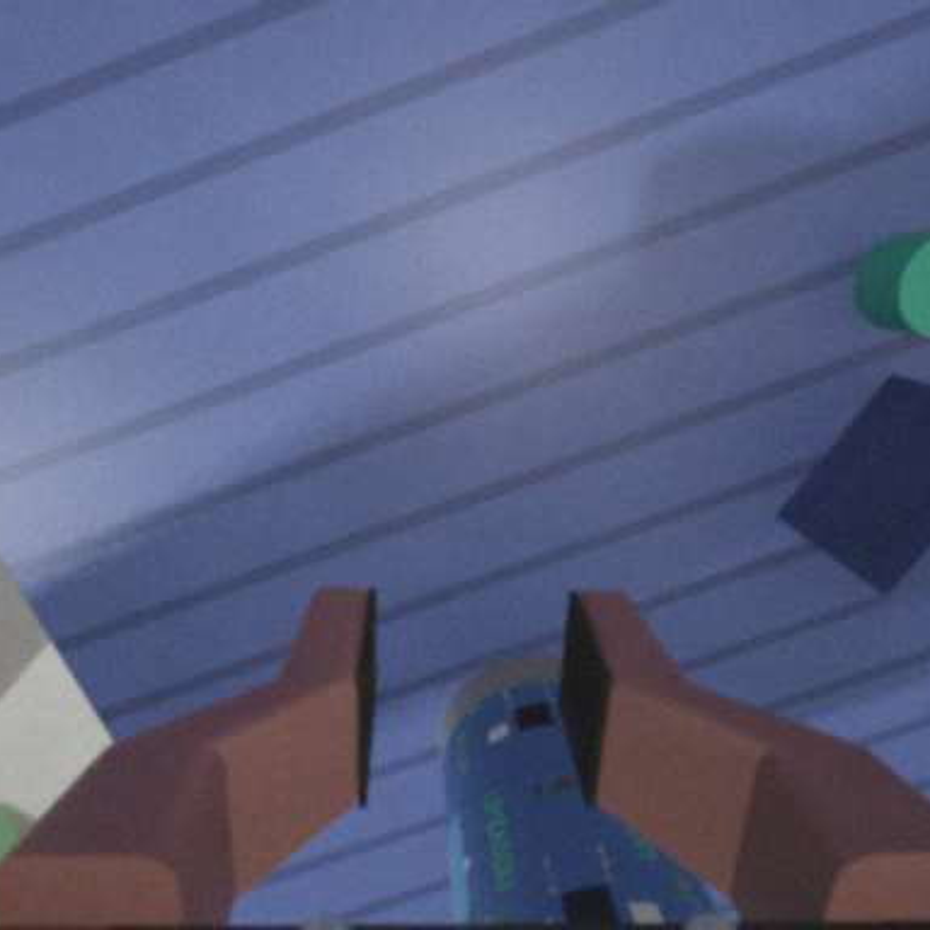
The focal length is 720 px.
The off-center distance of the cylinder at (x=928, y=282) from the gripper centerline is 13.0 centimeters right.
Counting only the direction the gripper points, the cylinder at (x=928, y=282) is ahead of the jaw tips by 9.0 centimeters.
